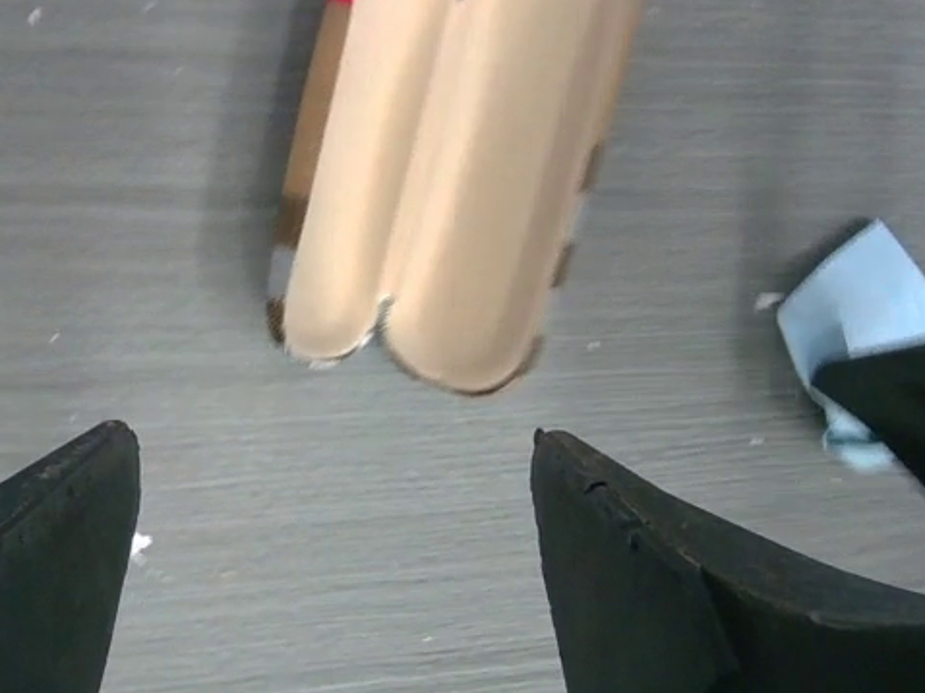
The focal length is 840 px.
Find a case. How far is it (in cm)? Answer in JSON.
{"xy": [469, 62], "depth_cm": 30.5}
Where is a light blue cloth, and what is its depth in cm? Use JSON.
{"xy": [862, 308], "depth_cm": 34.9}
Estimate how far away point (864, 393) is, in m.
0.298
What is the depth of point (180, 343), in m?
0.306
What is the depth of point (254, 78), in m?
0.293
